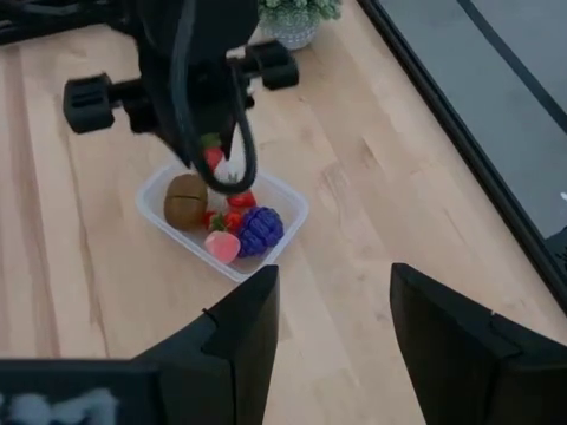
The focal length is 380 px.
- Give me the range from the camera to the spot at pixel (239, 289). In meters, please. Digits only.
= 0.088
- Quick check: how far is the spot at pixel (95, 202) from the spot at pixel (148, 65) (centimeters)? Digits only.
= 26.9
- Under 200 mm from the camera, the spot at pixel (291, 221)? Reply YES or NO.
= NO
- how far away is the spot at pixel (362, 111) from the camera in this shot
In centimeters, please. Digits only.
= 54.6
